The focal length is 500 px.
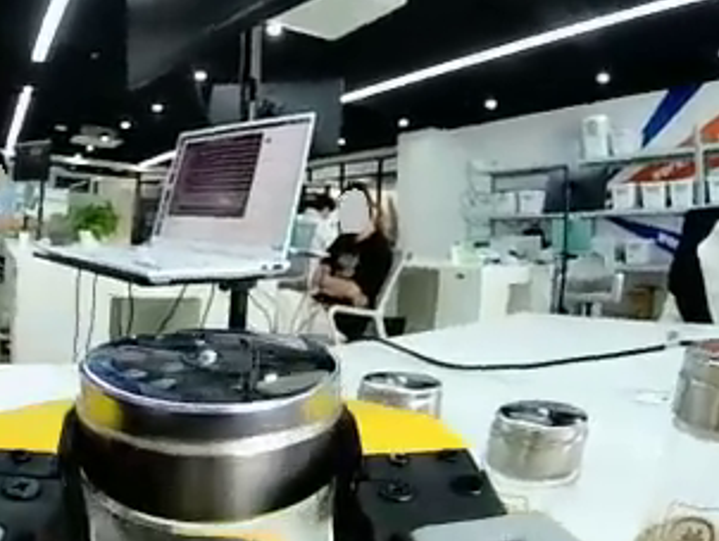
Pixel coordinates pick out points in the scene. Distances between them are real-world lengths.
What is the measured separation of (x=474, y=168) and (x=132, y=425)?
224.13 inches

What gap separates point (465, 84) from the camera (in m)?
5.179

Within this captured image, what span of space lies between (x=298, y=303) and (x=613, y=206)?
3.758 meters

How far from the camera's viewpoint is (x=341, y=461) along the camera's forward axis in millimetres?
105

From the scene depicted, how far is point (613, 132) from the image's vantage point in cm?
474.1

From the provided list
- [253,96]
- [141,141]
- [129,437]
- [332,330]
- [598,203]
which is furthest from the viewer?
[141,141]

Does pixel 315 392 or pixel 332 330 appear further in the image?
pixel 332 330

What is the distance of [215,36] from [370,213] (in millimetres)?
1931

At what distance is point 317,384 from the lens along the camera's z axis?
0.098 metres

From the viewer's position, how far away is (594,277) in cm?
388.5

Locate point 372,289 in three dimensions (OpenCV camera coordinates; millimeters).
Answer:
(69, 98, 2594)

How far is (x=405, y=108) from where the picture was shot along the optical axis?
5564 millimetres

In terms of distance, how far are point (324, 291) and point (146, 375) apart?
250.4 centimetres

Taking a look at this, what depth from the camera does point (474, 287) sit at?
342.4cm

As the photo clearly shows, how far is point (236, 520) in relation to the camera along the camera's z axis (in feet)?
0.284

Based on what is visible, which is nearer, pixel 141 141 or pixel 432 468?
pixel 432 468

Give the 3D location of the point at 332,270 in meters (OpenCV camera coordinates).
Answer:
(-0.146, -0.001, 2.702)

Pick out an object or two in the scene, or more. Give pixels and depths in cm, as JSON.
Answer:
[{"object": "lid", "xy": [210, 396], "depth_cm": 8.7}, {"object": "laptop", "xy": [224, 194], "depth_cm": 83.1}]
